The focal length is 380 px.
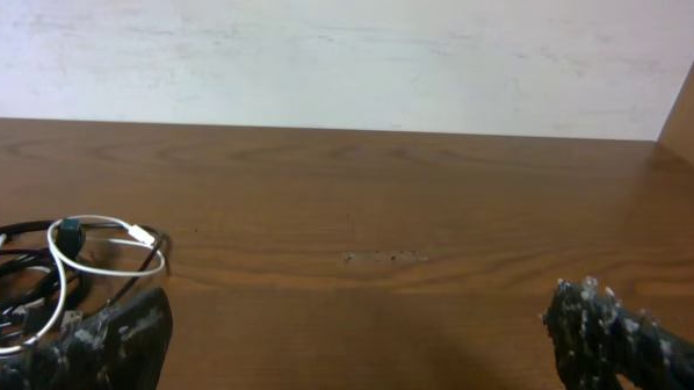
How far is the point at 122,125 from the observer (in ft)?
1.93

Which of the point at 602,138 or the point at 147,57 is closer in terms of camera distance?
the point at 147,57

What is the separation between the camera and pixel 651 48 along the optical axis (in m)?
0.55

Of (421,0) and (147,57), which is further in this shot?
(147,57)

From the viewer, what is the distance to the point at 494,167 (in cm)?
52.6

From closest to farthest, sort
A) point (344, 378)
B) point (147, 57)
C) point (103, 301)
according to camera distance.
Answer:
1. point (344, 378)
2. point (103, 301)
3. point (147, 57)

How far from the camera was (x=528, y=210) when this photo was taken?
0.44 metres

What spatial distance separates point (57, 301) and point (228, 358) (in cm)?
14.0

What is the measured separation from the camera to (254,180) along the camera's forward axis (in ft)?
1.53

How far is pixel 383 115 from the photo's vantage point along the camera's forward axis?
0.60 m

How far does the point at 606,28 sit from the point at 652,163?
0.21 metres

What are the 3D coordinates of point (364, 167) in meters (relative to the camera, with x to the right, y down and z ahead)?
(0.025, -0.037, 0.509)

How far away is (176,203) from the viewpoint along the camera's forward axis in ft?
1.38

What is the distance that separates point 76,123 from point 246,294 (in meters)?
0.48

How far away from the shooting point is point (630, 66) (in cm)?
56.7

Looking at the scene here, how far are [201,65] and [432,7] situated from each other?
13.60 inches

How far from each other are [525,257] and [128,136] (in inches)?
21.81

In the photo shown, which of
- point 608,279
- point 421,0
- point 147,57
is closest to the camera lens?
point 608,279

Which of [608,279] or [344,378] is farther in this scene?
[608,279]

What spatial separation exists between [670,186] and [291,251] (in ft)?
1.70

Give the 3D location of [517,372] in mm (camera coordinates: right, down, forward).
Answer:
(120, 125, 265)

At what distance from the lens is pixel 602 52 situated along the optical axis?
21.89 inches

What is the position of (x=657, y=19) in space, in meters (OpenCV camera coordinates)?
(0.451, -0.255, 0.532)
